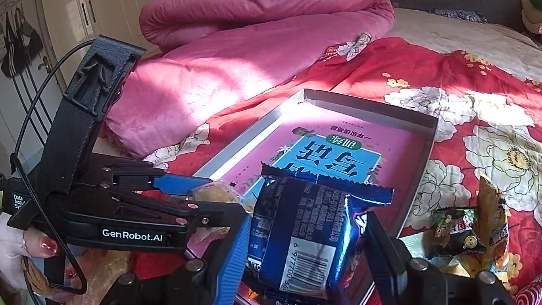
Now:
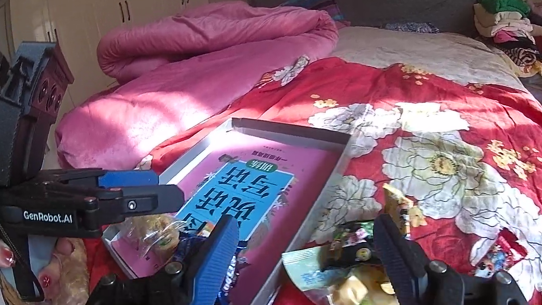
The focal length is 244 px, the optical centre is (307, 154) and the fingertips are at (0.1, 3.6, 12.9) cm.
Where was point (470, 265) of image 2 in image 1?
out of view
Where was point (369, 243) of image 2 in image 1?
[474, 231]
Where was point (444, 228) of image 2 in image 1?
[525, 220]
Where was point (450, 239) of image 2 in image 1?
[531, 231]
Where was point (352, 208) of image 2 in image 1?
[445, 194]
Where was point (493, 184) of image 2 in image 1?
out of view
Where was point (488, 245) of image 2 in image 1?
out of view
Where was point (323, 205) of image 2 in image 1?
[417, 188]
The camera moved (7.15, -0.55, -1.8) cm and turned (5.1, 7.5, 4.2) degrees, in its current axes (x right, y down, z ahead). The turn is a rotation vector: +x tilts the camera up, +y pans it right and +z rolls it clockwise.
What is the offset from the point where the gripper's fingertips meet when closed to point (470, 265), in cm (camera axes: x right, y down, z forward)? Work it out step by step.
Match in image 1: out of view, so can't triangulate
Depth by eye ≈ 17.1 cm
Right of the camera ≈ 15.1 cm
Down from the camera ≈ 10.2 cm
From the fingertips = (right, down, depth) - fingertips = (15.1, 10.2, 17.1) - (0.1, 3.6, 12.9) = (15.0, 6.6, 4.2) cm
Between the fingers? no
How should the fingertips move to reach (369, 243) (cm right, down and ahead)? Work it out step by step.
Match in image 1: (474, 231)
Lens distortion: too large to triangulate
Depth by eye ≈ 19.4 cm
Right of the camera ≈ 5.3 cm
Down from the camera ≈ 7.6 cm
From the fingertips = (right, down, depth) - fingertips = (5.3, 7.6, 19.4) - (0.1, 3.6, 12.9) = (5.2, 4.0, 6.5) cm
Between the fingers? no
